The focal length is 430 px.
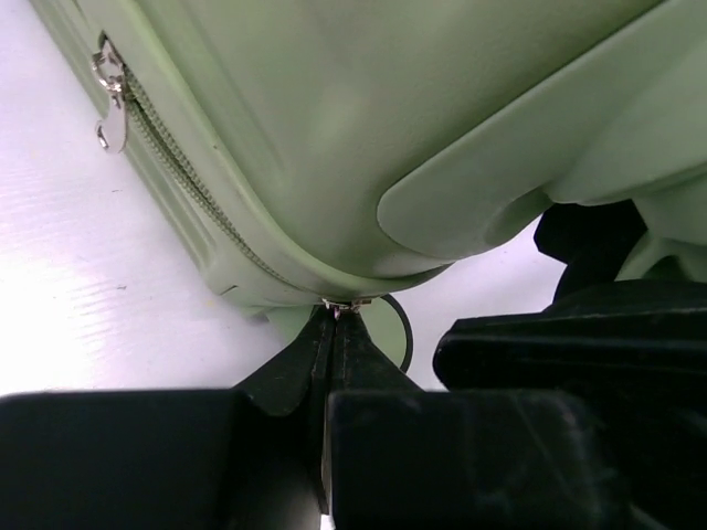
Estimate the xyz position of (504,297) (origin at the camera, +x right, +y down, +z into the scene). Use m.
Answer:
(0.117, 0.021, 0.342)

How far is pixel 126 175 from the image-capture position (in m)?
0.229

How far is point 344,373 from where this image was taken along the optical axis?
0.091 meters

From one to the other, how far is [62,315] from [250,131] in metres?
0.168

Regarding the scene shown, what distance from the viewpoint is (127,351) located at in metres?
0.212

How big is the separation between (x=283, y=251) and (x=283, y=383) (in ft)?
0.102

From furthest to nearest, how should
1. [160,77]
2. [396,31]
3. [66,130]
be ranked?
1. [66,130]
2. [160,77]
3. [396,31]

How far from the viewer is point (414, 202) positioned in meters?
0.080

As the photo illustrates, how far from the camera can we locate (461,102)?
0.064 metres

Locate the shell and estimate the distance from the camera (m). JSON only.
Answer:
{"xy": [366, 120], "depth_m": 0.074}

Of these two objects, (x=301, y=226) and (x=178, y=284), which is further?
(x=178, y=284)

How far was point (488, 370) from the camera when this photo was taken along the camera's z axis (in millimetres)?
67

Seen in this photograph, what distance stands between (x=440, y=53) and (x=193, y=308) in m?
0.204

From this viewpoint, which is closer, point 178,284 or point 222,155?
point 222,155

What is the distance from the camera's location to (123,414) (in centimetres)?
3.4

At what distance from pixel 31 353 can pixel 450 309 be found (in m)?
0.246

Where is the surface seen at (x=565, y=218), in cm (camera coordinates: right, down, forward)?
(5.2, -1.3, 10.7)

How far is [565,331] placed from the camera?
6.1cm
